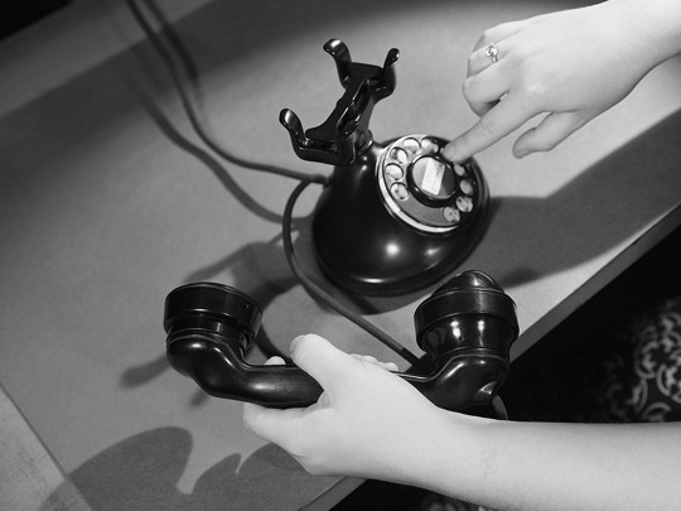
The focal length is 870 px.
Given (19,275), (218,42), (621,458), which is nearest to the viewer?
(621,458)

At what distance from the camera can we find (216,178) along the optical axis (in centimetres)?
84

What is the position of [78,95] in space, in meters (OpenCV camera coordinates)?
(-0.28, -0.17, 0.94)

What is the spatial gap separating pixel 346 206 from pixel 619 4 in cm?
29

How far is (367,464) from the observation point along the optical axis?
612mm

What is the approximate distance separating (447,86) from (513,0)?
0.45 ft

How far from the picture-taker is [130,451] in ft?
2.24

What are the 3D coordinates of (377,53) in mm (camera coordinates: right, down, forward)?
(38, -208, 897)

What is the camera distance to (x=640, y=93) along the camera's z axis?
81cm

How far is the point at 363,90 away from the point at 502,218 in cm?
17

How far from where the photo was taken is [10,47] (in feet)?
3.28

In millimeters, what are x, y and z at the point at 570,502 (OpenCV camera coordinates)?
(156, 168, 588)

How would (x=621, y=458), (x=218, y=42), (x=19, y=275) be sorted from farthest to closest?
1. (x=218, y=42)
2. (x=19, y=275)
3. (x=621, y=458)

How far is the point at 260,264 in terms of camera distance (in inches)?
30.4

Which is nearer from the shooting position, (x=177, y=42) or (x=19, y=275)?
(x=19, y=275)

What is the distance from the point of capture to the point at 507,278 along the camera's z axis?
0.72m

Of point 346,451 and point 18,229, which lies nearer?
point 346,451

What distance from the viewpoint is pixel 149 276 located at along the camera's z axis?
0.78m

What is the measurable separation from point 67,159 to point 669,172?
576 millimetres

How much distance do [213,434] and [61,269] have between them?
24cm

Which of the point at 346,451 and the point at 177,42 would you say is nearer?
the point at 346,451

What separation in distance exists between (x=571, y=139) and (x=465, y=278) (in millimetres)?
225

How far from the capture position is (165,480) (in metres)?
0.66
